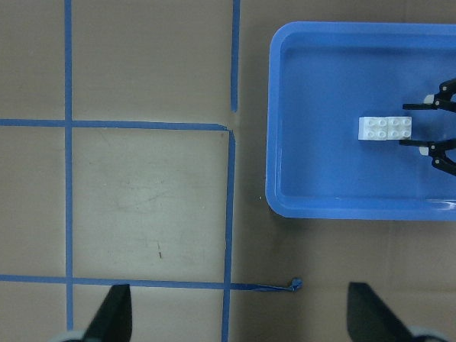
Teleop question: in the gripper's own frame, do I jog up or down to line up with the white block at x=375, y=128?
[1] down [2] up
2
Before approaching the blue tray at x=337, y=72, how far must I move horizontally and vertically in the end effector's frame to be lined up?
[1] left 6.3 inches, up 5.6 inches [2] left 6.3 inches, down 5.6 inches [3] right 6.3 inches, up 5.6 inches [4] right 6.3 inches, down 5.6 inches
3
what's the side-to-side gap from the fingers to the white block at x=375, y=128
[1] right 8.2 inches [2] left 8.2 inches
1
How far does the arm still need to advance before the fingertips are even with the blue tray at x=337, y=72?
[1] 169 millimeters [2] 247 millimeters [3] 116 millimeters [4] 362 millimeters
4
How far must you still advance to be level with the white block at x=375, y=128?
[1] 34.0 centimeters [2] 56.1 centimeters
1
